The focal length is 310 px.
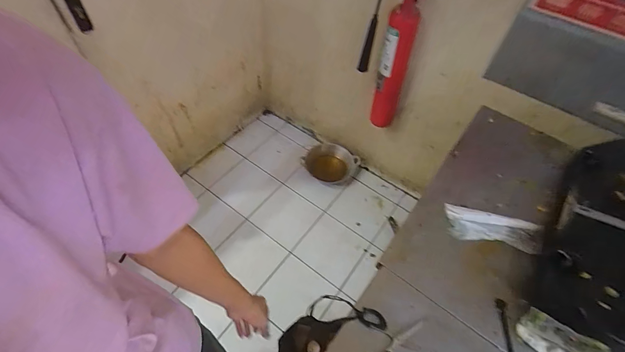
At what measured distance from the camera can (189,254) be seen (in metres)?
0.476

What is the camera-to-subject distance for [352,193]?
6.202 ft

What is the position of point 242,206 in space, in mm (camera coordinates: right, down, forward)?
(-435, 187, 1904)

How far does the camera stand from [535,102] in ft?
3.641

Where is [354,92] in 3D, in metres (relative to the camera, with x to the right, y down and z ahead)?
(0.228, -0.456, 1.688)

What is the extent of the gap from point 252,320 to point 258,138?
1.667 meters

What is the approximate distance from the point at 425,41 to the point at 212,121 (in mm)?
1170

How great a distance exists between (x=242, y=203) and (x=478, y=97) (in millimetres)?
1381

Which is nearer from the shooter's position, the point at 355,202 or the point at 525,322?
the point at 525,322

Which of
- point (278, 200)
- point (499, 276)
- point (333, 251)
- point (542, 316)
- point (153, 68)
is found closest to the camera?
point (542, 316)

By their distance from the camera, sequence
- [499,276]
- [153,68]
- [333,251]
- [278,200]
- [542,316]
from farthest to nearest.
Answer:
1. [278,200]
2. [333,251]
3. [153,68]
4. [499,276]
5. [542,316]

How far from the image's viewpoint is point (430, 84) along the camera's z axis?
1384mm

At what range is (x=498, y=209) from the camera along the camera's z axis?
2.665ft

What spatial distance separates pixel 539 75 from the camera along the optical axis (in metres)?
1.034

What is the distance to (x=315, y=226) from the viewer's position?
1.757m

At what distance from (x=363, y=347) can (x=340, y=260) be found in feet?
3.372

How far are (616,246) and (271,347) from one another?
3.989 ft

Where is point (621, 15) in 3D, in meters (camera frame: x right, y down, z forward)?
(0.777, -0.404, 0.774)

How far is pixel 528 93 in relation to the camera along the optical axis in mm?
1106

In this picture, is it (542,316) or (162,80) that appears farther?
(162,80)

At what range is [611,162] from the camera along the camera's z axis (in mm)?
801

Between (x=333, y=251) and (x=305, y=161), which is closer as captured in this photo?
(x=333, y=251)

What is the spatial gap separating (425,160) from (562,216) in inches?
38.55
